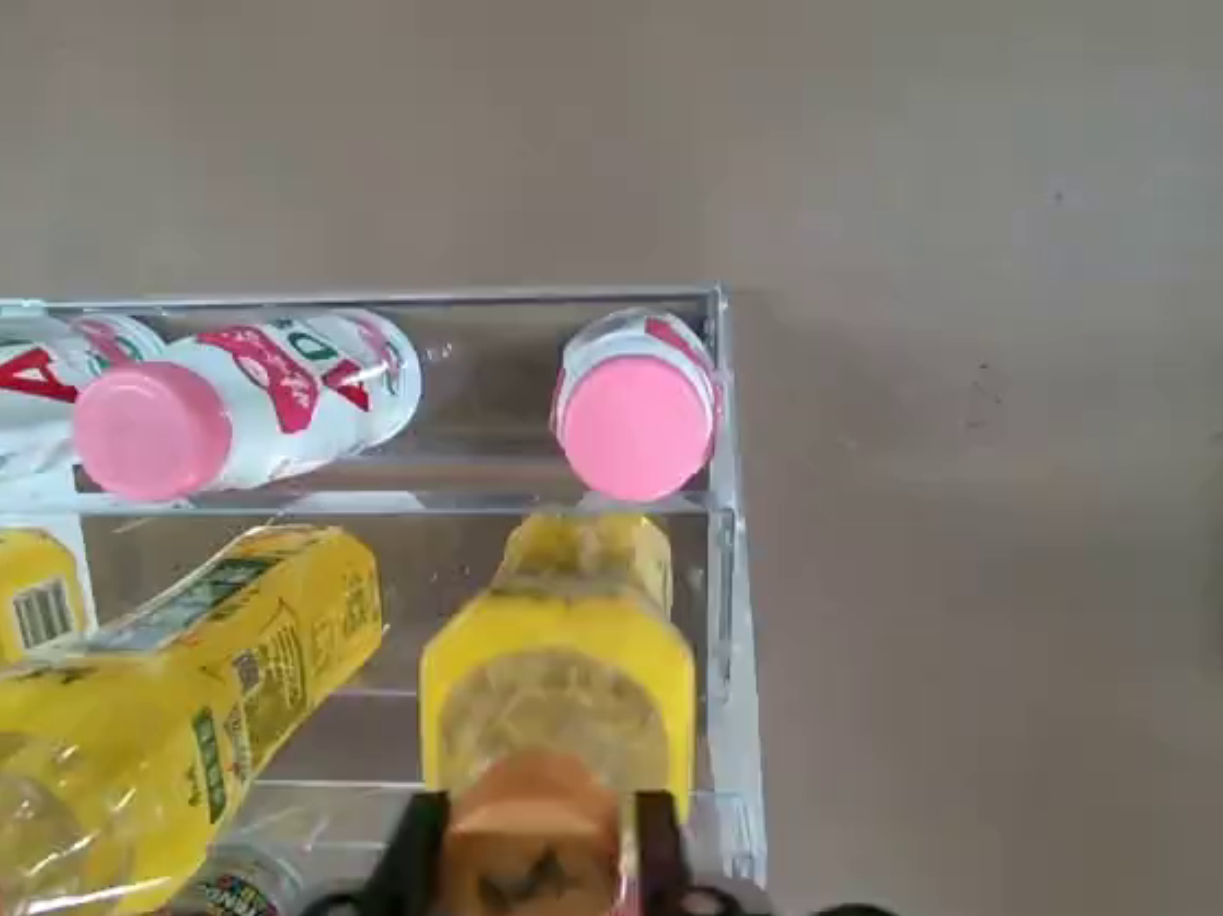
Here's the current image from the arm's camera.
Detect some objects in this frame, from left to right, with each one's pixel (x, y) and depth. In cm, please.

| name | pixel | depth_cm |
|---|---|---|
| white bottle pink cap | [158, 430] | 23.8 |
| white plastic object | [237, 406] | 25.8 |
| white bottle pink cap | [636, 397] | 22.9 |

